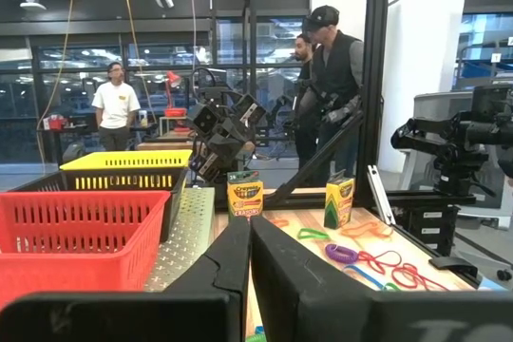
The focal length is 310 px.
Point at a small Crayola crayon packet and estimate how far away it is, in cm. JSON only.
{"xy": [244, 185], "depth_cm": 64.7}
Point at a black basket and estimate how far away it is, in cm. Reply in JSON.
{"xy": [166, 179], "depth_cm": 36.6}
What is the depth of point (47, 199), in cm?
25.5
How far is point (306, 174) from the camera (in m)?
0.757
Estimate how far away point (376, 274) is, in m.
0.474
